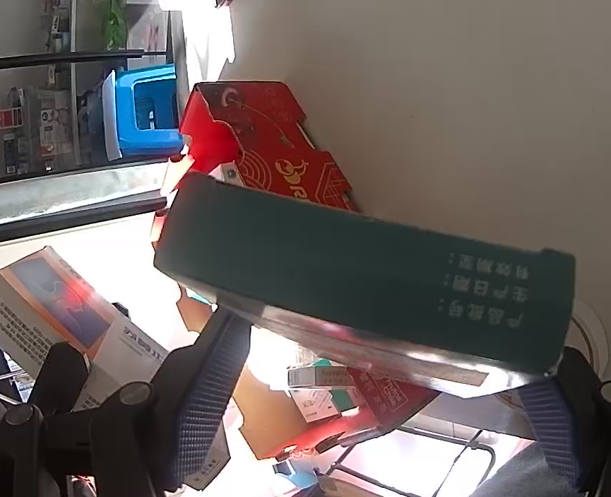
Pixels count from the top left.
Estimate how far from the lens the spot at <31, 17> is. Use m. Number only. 1.565
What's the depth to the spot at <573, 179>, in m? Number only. 0.212
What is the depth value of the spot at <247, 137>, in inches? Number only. 13.5
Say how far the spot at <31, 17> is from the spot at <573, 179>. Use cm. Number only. 225.1
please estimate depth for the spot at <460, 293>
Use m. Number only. 0.068
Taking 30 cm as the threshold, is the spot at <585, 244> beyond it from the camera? no
